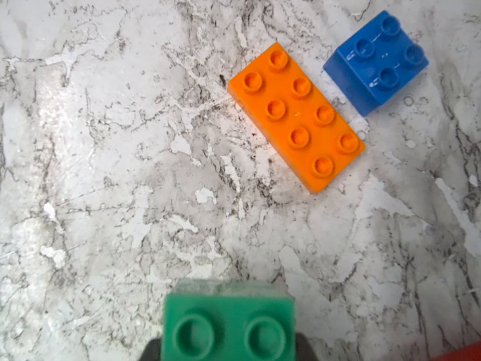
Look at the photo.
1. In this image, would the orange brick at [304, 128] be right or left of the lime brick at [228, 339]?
right
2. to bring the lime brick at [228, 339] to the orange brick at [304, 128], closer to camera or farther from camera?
farther
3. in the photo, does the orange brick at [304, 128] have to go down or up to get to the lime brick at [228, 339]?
down
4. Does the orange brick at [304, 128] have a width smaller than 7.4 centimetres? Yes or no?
Yes
